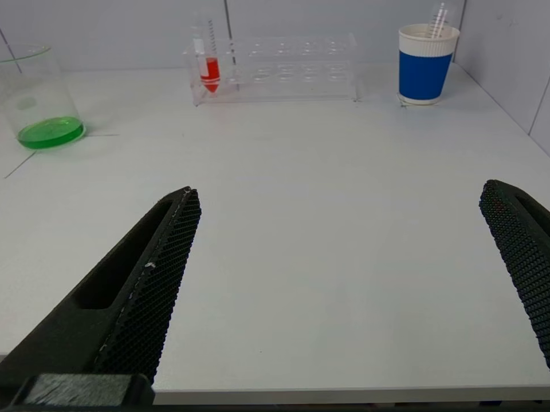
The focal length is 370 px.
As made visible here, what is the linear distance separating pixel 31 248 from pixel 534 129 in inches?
20.92

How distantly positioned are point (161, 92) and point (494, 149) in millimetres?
491

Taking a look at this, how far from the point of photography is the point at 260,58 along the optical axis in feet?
2.232

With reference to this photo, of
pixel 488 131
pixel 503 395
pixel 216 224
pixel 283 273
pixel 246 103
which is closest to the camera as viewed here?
pixel 503 395

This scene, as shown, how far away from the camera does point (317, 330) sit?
0.242 metres

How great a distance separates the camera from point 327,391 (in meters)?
0.210

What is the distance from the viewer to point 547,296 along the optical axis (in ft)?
0.269

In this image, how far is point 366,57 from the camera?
0.664 metres

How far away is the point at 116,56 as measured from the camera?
71.2 centimetres

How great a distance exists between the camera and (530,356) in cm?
21.0

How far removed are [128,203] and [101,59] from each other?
46.7cm

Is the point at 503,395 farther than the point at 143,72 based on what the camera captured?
No

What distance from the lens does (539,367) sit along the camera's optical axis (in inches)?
8.01

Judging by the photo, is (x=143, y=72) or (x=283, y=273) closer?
(x=283, y=273)

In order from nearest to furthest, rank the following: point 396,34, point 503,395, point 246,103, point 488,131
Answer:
1. point 503,395
2. point 488,131
3. point 246,103
4. point 396,34

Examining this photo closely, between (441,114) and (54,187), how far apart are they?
468 mm

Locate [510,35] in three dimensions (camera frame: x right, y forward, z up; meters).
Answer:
(0.308, 0.461, 0.224)

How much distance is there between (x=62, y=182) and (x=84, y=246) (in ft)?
0.403

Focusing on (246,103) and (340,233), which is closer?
(340,233)

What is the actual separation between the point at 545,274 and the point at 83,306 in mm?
106

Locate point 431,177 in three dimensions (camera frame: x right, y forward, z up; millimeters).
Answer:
(160, 369, 30)

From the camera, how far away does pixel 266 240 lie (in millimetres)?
316

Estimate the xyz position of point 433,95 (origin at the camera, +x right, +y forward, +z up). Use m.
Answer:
(0.219, 0.496, 0.152)
